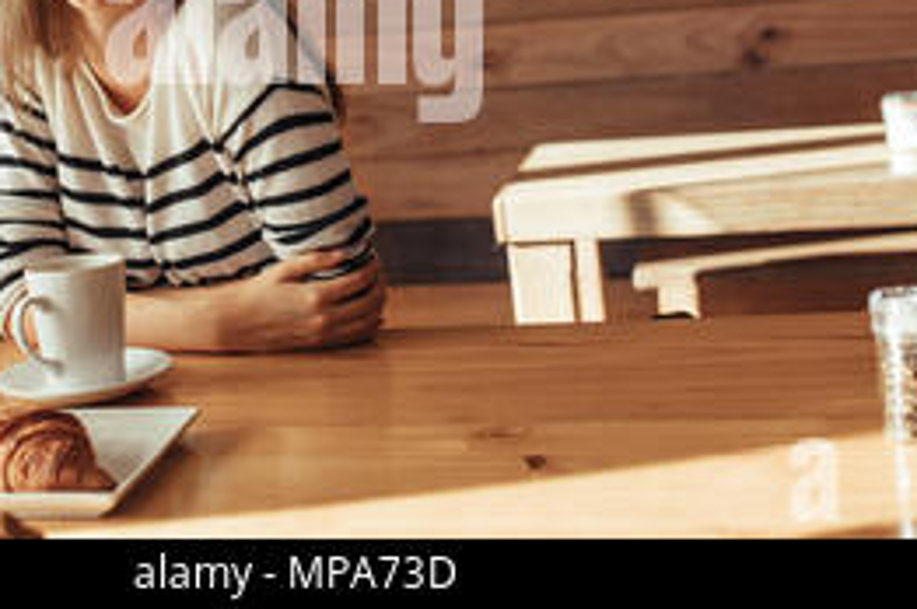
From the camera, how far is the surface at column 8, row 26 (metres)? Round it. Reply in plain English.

About 2.5 m from the camera.

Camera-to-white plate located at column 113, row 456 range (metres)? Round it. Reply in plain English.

It's about 1.5 m away.

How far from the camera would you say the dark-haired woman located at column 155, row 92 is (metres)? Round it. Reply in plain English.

Somewhere near 2.3 m.

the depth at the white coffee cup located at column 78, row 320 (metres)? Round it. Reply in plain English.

Roughly 1.7 m.

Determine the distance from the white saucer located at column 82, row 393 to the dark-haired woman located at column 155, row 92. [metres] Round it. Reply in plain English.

~0.7 m

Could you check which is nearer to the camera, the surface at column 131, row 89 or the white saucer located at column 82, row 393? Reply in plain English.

The white saucer located at column 82, row 393 is nearer.

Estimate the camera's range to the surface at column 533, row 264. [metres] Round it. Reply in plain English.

2.8 m from the camera.

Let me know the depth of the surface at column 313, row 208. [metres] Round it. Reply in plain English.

2.2 m.

